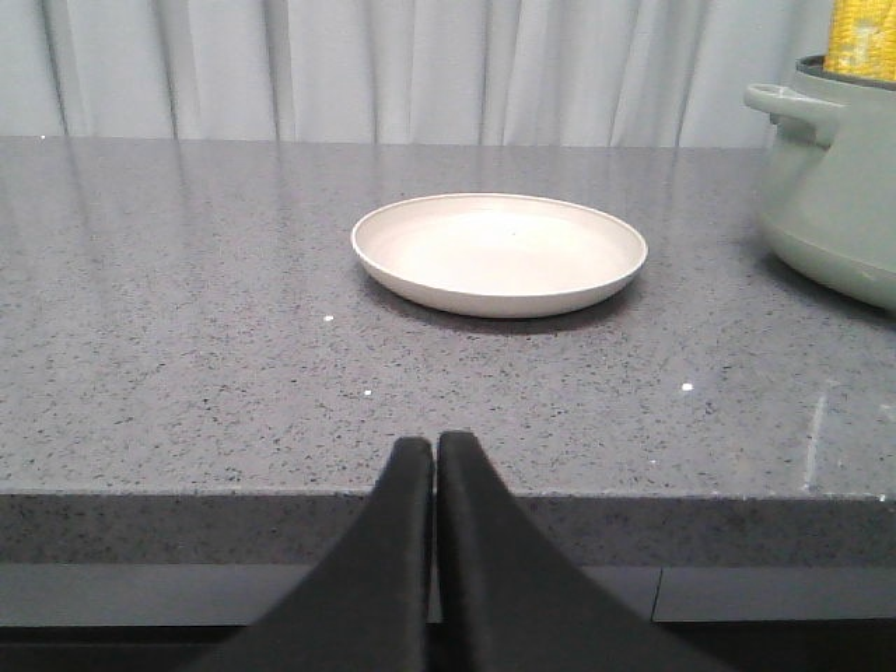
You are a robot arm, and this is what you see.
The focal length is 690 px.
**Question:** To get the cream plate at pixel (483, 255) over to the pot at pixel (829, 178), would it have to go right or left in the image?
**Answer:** Right

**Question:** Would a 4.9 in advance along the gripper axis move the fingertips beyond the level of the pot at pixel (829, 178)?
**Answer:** No

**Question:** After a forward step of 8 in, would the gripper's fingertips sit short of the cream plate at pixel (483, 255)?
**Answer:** Yes

